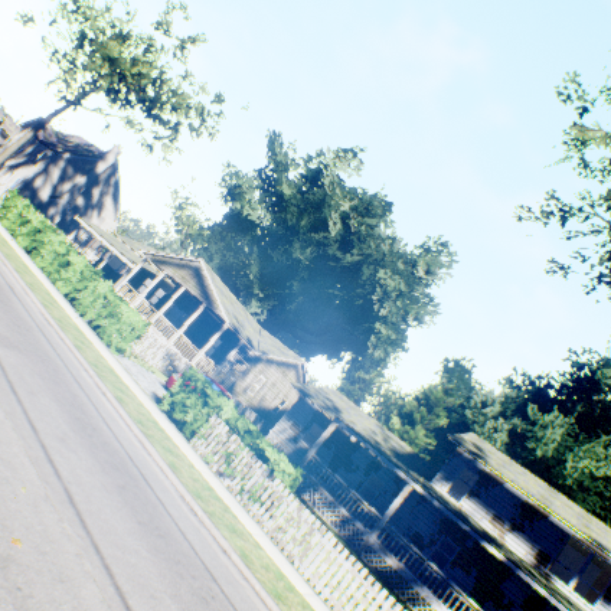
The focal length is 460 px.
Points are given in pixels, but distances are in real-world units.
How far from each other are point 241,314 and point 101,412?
2364 cm

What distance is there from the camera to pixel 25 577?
425 cm

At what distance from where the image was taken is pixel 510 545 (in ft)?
83.9

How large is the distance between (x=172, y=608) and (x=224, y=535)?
12.2 feet

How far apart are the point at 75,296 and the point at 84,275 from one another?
1.03m

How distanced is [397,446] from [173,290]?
20.6 meters

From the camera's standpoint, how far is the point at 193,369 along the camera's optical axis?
607 inches

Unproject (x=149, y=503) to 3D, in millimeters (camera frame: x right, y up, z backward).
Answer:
(-2817, -3532, -8074)

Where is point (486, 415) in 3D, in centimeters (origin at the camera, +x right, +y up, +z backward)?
(1750, -1079, -4716)

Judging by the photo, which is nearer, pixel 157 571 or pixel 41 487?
pixel 41 487

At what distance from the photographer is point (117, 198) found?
53.2 meters

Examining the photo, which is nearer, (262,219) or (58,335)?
(58,335)

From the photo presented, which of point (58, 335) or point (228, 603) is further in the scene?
point (58, 335)

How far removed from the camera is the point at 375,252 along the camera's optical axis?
5979 cm

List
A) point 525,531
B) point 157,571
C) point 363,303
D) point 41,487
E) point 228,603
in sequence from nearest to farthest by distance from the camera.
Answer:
1. point 41,487
2. point 157,571
3. point 228,603
4. point 525,531
5. point 363,303

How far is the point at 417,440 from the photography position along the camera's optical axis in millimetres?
44751

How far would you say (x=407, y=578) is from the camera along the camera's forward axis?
2188cm

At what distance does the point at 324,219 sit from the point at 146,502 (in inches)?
2363

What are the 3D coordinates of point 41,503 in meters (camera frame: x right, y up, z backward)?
(-3.26, -2.43, -5.45)

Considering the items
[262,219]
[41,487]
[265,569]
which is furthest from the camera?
[262,219]

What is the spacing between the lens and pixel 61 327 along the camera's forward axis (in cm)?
1386

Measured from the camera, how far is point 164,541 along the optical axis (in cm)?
731

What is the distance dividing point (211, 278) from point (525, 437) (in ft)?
111
